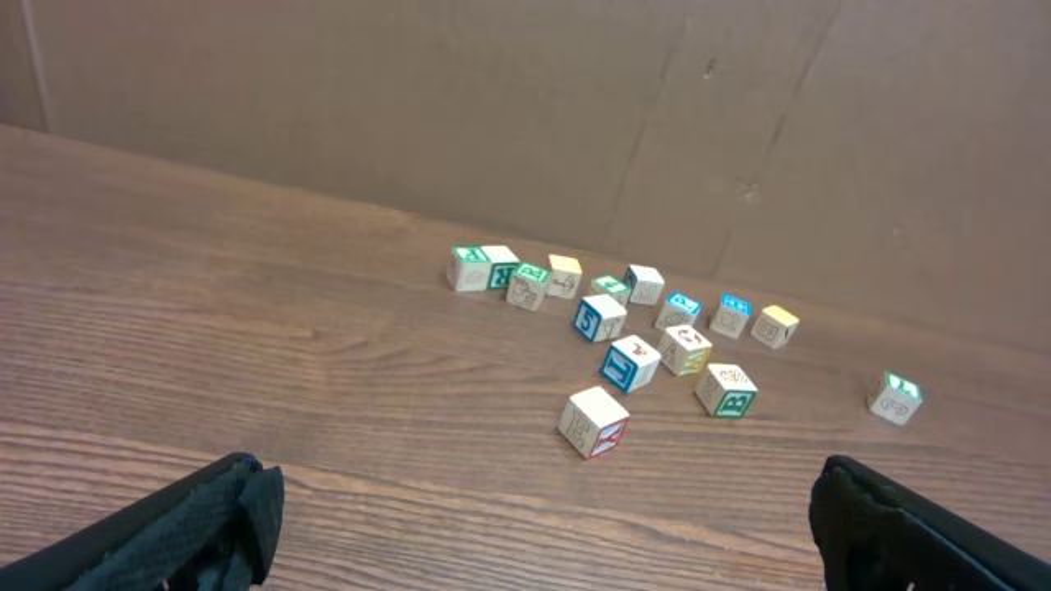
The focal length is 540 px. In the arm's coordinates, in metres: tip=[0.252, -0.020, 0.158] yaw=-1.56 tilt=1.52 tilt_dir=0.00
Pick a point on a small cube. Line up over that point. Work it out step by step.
Small cube: pixel (593, 424)
Spot straight below the gripper: below the picture
Gap right in the picture ≈ 0.081 m
Gap up in the picture ≈ 0.187 m
Picture right, in the arm's axes = (cos(yaw), sin(yaw)) = (cos(-1.56), sin(-1.56)) = (0.011, -1.000)
Picture up, in the arm's axes = (-sin(yaw), cos(yaw)) = (1.000, 0.011)
Move = gap right × picture right + gap up × picture up = 0.081 × (0.011, -1.000) + 0.187 × (1.000, 0.011) = (0.188, -0.079) m
New position = tip + move = (0.252, -0.020) + (0.188, -0.079) = (0.440, -0.099) m
Distance to move = √(0.188² + (-0.079)²) = 0.204 m
Lined up already (within 0.02 m)? 0.204 ≥ 0.02, so no
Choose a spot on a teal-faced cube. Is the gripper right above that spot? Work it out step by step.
Teal-faced cube: pixel (531, 278)
Spot straight below the gripper: below the picture
Gap right in the picture ≈ 0.040 m
Gap up in the picture ≈ 0.360 m
Picture right, in the arm's axes = (cos(yaw), sin(yaw)) = (cos(-1.56), sin(-1.56)) = (0.011, -1.000)
Picture up, in the arm's axes = (-sin(yaw), cos(yaw)) = (1.000, 0.011)
Move = gap right × picture right + gap up × picture up = 0.040 × (0.011, -1.000) + 0.360 × (1.000, 0.011) = (0.360, -0.036) m
New position = tip + move = (0.252, -0.020) + (0.360, -0.036) = (0.612, -0.056) m
Distance to move = √(0.360² + (-0.036)²) = 0.362 m
Lined up (within 0.02 m)? 0.362 ≥ 0.02, so no
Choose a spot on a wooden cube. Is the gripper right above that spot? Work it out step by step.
Wooden cube: pixel (633, 358)
Spot straight below the gripper: below the picture
Gap right in the picture ≈ 0.120 m
Gap up in the picture ≈ 0.267 m
Picture right, in the arm's axes = (cos(yaw), sin(yaw)) = (cos(-1.56), sin(-1.56)) = (0.011, -1.000)
Picture up, in the arm's axes = (-sin(yaw), cos(yaw)) = (1.000, 0.011)
Move = gap right × picture right + gap up × picture up = 0.120 × (0.011, -1.000) + 0.267 × (1.000, 0.011) = (0.268, -0.117) m
New position = tip + move = (0.252, -0.020) + (0.268, -0.117) = (0.520, -0.137) m
Distance to move = √(0.268² + (-0.117)²) = 0.292 m
Lined up (within 0.02 m)? 0.292 ≥ 0.02, so no
